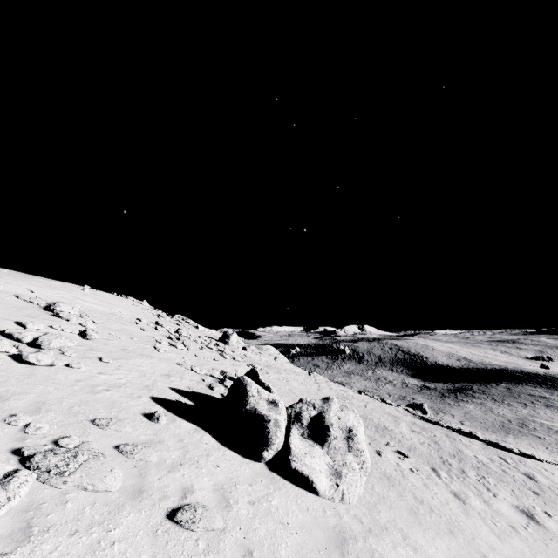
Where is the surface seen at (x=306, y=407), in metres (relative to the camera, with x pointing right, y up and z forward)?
(1.18, -5.54, 12.02)

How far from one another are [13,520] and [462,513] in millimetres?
14484

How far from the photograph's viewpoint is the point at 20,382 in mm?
9383

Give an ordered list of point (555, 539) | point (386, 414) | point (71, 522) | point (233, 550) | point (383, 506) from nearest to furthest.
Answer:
point (71, 522) < point (233, 550) < point (383, 506) < point (555, 539) < point (386, 414)

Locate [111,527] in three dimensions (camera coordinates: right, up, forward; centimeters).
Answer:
(-340, -503, 566)

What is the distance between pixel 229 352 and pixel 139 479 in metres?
22.6

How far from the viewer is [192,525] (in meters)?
6.27

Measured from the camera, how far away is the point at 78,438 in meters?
7.82

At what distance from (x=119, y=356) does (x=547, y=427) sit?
179 ft

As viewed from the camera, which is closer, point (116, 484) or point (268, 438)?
point (116, 484)

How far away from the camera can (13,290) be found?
62.5 ft

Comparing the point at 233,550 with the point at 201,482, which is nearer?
the point at 233,550

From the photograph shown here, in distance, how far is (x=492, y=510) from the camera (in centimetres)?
1224

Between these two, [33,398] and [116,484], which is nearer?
[116,484]

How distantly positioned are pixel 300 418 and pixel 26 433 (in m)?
8.77

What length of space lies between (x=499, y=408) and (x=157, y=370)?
200 ft

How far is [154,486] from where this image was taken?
712cm

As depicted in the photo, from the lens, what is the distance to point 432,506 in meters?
11.0

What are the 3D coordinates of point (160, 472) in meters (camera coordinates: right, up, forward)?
(-3.25, -5.31, 7.68)

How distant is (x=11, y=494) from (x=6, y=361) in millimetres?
7056

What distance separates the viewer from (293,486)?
358 inches

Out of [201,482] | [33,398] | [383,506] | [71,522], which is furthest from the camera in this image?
[383,506]

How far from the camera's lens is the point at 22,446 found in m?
6.82
